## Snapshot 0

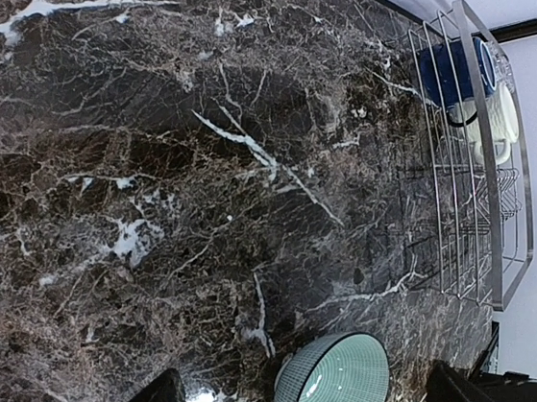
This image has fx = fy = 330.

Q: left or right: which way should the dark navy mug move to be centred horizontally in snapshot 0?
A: left
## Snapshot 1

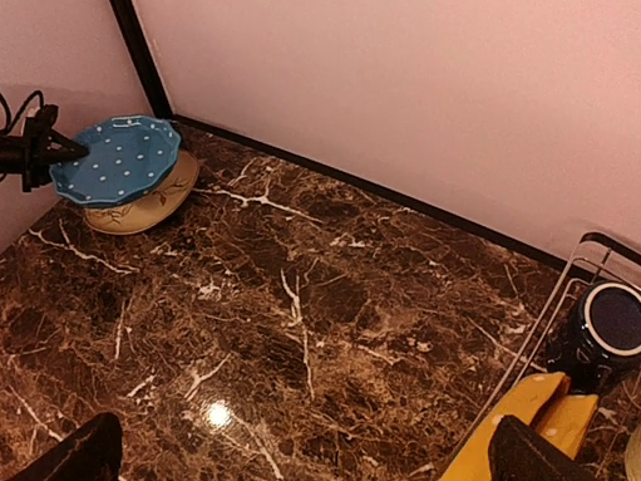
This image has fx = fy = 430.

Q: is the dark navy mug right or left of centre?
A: right
